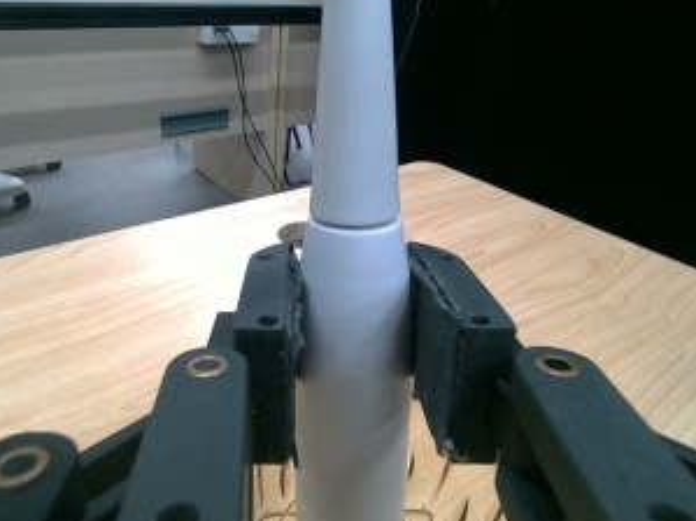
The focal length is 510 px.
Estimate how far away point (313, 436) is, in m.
0.102
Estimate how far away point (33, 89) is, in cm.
116.8
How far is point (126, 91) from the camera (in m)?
1.294
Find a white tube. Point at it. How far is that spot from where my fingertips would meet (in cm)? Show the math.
Where the fingertips would meet: at (341, 292), depth ≈ 11.4 cm
White tube: at (354, 380), depth ≈ 9.4 cm
Ahead = object depth - fingertip depth = 9.4 - 11.4 = -2.0 cm
Right of the fingertips ≈ 0.1 cm
Down from the fingertips ≈ 1.5 cm
Distance = √(ahead² + right² + down²) = √((-2.0)² + 0.1² + 1.5²) = 2.5 cm
